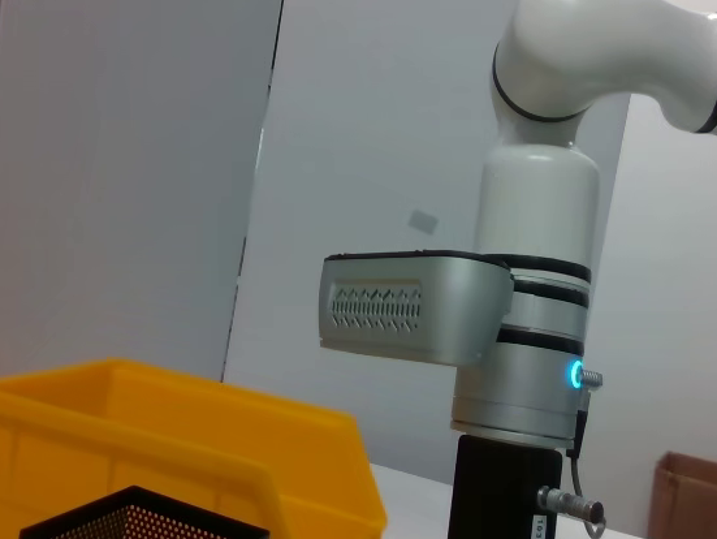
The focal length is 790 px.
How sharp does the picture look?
It is a little soft, with the yellow bin looking somewhat blurry.
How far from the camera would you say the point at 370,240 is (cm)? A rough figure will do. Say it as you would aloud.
Ninety centimetres.
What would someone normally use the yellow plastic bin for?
Storing or carrying items
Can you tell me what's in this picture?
A white and silver robot arm with a glowing blue ring light stands beside a yellow plastic bin and a black mesh object, with pale panels behind them.
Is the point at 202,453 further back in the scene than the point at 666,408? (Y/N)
N.
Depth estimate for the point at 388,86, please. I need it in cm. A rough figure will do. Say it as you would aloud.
Ninety centimetres.
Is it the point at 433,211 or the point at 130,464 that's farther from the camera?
The point at 433,211.
